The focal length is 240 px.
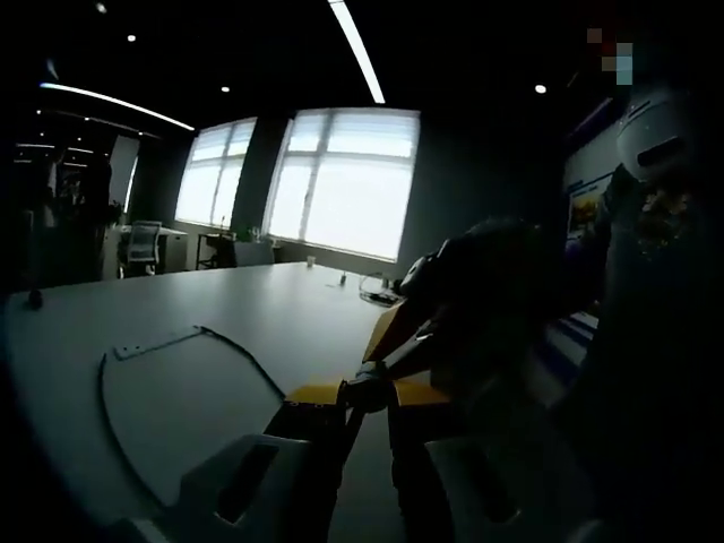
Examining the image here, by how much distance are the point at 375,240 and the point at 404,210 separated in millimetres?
457

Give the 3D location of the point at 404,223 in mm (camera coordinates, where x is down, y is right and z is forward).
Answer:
(-525, 409, 2439)

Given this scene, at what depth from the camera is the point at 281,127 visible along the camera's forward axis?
2888 mm

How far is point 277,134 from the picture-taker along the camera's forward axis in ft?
9.54

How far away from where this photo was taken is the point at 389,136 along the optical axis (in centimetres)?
249.0

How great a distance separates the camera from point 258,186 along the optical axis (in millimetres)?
3019

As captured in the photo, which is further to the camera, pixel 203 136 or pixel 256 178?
pixel 203 136

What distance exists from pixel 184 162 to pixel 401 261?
4958 mm

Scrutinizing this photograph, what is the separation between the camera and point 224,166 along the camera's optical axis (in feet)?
10.91

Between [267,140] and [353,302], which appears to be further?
[267,140]

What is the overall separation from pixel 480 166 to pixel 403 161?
860 mm

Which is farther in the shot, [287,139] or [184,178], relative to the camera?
[184,178]

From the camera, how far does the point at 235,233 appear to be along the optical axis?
10.036 ft

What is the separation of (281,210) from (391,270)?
1.68 metres

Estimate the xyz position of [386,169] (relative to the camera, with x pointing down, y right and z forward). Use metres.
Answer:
(-1.185, 0.240, 2.529)

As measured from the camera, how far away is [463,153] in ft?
7.14

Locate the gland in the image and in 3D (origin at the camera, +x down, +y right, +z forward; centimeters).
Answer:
(364, 390), at (5.8, 0.0, 10.8)

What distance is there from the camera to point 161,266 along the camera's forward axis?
2.53 m
